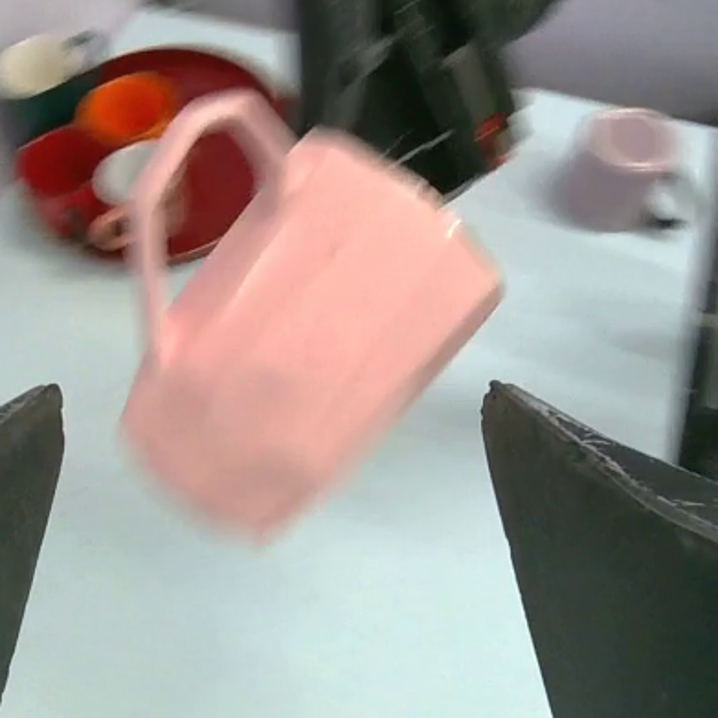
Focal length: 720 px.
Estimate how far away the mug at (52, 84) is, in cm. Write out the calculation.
Real span ~ 9.5 cm
Endpoints: (29, 37), (69, 119)
Span in pixels = sqrt((69 - 29)**2 + (119 - 37)**2) = 91 px
Distance from the camera = focal length * real span / span in pixels = 720 * 9.5 / 91 = 75.2 cm
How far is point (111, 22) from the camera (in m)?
0.891
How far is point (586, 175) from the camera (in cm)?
66.3
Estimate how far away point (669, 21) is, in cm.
72.8
